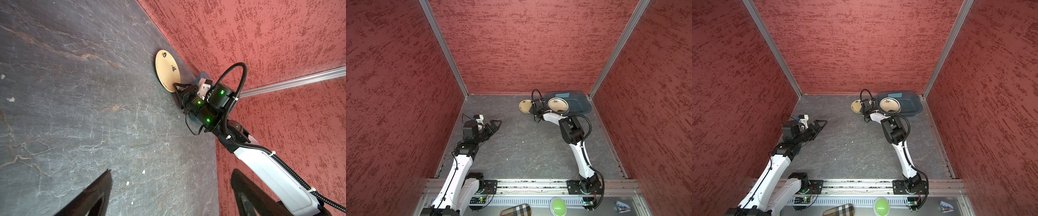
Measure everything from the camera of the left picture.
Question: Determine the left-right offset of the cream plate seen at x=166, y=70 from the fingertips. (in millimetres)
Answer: Left 13 mm.

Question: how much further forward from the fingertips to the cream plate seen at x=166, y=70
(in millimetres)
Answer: 426 mm.

